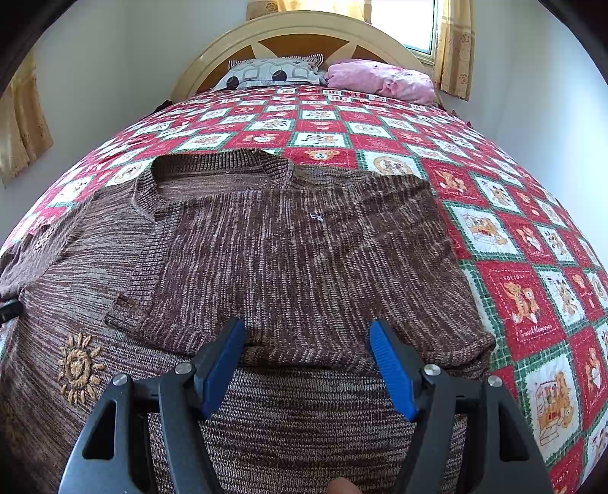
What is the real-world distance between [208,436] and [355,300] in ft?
0.335

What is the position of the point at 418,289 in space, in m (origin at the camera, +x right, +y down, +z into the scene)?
(0.067, 0.017, 0.127)

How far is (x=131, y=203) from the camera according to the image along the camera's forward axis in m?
0.197

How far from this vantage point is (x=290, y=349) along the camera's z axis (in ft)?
0.345

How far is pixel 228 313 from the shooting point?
0.120m

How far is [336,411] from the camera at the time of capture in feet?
0.279

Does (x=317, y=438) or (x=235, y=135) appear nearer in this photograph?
(x=317, y=438)

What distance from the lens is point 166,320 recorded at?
0.113m

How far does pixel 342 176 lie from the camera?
0.708 ft

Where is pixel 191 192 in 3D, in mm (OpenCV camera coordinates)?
(-117, -70, 210)

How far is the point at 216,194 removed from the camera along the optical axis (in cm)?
20.7

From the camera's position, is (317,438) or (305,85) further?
(305,85)

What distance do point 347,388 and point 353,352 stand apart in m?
0.018

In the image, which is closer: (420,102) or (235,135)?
(235,135)

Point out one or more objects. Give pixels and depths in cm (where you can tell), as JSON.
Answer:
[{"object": "curtained window", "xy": [418, 22]}, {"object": "pink pillow", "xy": [384, 79], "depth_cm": 83.4}, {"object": "wooden headboard", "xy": [300, 34]}, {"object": "patterned pillow", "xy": [274, 72], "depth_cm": 93.4}, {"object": "brown knit sweater", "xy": [296, 250], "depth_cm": 14.9}]

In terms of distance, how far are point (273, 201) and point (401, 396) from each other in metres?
0.165

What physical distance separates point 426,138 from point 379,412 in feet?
1.666

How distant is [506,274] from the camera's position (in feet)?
0.492
